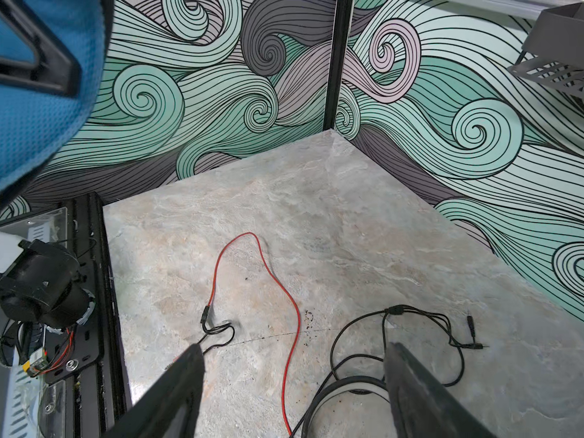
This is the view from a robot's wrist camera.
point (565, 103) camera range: 392 mm
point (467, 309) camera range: 462 mm
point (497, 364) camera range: 403 mm
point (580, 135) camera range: 391 mm
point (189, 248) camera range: 534 mm
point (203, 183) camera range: 667 mm
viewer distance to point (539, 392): 380 mm
